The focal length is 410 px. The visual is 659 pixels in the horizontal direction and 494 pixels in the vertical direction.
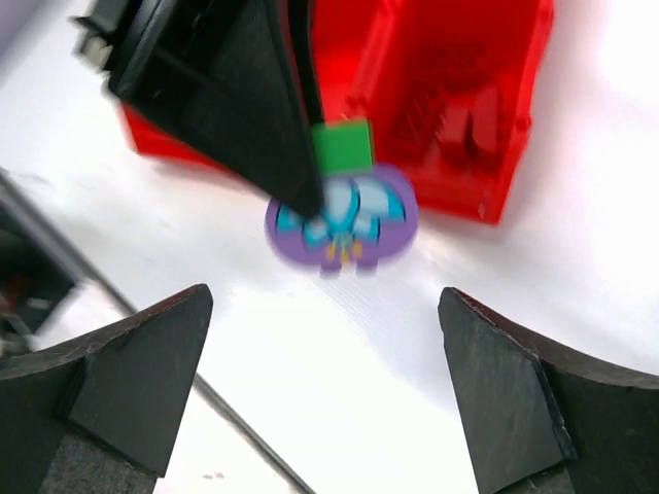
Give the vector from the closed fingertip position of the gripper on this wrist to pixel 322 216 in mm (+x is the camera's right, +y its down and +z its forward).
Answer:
(-1, -30, 15)

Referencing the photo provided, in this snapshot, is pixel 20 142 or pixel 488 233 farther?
pixel 20 142

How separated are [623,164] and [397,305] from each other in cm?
21.0

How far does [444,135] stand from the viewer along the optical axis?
324mm

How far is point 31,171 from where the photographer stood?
490 millimetres

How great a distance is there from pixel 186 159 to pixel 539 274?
33.1 centimetres

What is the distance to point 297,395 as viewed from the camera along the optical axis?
1.104ft

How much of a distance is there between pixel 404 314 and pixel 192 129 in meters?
0.235

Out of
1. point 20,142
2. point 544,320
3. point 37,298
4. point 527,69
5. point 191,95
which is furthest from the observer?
point 20,142

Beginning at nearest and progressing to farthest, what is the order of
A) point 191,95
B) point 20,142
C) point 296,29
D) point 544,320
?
point 191,95, point 296,29, point 544,320, point 20,142

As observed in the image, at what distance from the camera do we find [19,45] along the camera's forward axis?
0.561 m

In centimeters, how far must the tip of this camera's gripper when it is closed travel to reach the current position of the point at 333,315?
20.1

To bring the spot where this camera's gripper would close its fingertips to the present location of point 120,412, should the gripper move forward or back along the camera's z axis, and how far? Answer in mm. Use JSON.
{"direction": "back", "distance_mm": 59}

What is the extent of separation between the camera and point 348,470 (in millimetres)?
311

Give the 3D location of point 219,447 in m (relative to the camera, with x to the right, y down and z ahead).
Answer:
(-0.099, 0.170, 0.339)

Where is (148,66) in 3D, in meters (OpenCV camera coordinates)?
(-0.060, -0.057, 0.127)

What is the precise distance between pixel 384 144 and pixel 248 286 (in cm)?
17.6

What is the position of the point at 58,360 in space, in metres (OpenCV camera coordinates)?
(-0.055, 0.023, 0.079)

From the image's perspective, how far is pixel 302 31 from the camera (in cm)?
16.9

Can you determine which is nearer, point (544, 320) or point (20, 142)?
point (544, 320)

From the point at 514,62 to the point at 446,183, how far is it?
138 mm

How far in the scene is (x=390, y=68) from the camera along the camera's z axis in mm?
319

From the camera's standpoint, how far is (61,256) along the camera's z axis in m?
0.437

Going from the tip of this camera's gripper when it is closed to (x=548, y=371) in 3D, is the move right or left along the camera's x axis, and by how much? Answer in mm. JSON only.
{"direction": "right", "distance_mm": 44}

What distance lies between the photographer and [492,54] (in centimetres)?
34.5

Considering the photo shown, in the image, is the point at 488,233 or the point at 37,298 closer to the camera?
the point at 488,233

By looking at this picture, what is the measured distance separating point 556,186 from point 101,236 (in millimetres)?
449
